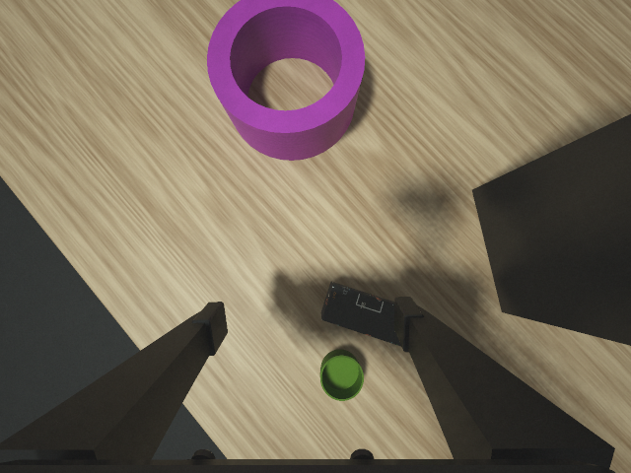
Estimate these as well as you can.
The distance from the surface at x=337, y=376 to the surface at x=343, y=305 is 6 cm.
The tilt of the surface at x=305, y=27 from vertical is 0°.
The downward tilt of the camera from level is 84°.
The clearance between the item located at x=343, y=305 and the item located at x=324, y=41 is 10 cm.
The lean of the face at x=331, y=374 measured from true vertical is 90°.
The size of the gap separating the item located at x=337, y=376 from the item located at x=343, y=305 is 2 cm.
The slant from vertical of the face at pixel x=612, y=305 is 0°.
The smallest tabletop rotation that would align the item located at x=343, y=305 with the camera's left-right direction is 18°.
